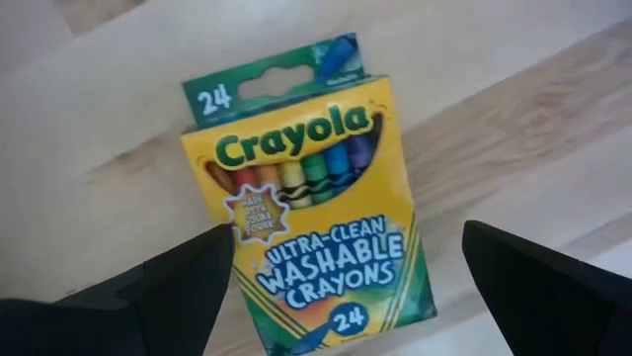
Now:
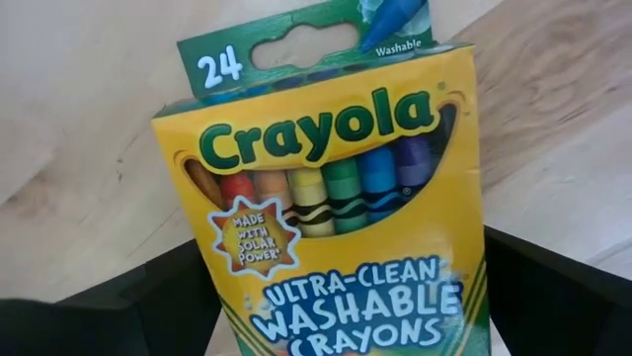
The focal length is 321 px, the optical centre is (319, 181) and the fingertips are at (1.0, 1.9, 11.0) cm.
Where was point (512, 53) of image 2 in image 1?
[513, 108]
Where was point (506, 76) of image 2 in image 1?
[508, 122]
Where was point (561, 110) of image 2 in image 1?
[537, 149]
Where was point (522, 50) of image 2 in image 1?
[518, 108]
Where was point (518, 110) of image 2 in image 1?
[514, 145]
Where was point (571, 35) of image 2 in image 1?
[548, 103]
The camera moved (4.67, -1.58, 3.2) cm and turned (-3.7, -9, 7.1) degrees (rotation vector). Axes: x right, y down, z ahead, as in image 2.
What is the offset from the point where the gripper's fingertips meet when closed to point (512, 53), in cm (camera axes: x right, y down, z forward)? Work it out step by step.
In image 1: (513, 108)
Lens distortion: small
With the camera's turn undone = (513, 108) rotated by (3.7, 9, -7.1) degrees = (581, 45)
Parallax in x = 581 - 512 = 69 px
Pixels from centre = 581 - 319 = 262 px
Depth = (focal length * move right - pixels from centre * move ahead) / parallax = (321 * 4.67 - 262 * 3.2) / 69 = (1499.07 - 838.4) / 69 = 660.67 / 69 = 9.6 cm
Right of the camera = (x - centre x) * depth / focal length = (512 - 319) * 9.6 / 321 = 5.8 cm
Down from the camera = (y - centre y) * depth / focal length = (53 - 181) * 9.6 / 321 = -3.8 cm
Offset = (right, down, depth) - fingertips = (5.8, -3.8, 9.6) - (1.0, 1.9, 11.0) = (4.8, -5.7, -1.4) cm
Between the fingers? no
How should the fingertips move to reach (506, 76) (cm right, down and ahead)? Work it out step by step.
In image 1: (508, 122)
Lens distortion: small
With the camera's turn undone = (508, 122) rotated by (3.7, 9, -7.1) degrees = (576, 63)
Parallax in x = 576 - 506 = 70 px
Pixels from centre = 576 - 319 = 257 px
Depth = (focal length * move right - pixels from centre * move ahead) / parallax = (321 * 4.67 - 257 * 3.2) / 70 = (1499.07 - 822.4) / 70 = 676.67 / 70 = 9.7 cm
Right of the camera = (x - centre x) * depth / focal length = (506 - 319) * 9.7 / 321 = 5.7 cm
Down from the camera = (y - centre y) * depth / focal length = (76 - 181) * 9.7 / 321 = -3.2 cm
Offset = (right, down, depth) - fingertips = (5.7, -3.2, 9.7) - (1.0, 1.9, 11.0) = (4.7, -5.1, -1.3) cm
Between the fingers? no
